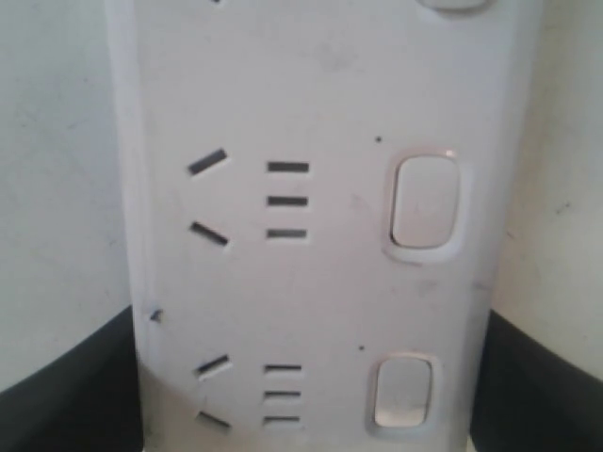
<question>How far off is the strip near (330, 273) from whoever took this picture?
A: 3.0 in
B: 4.6 in</question>
<answer>A</answer>
<question>which of the spot at pixel (456, 334) and the spot at pixel (82, 279) does the camera see from farther away
A: the spot at pixel (82, 279)
B: the spot at pixel (456, 334)</question>
<answer>A</answer>
<question>the spot at pixel (193, 416) further from lens than the spot at pixel (51, 154)
A: No
B: Yes</question>
<answer>A</answer>
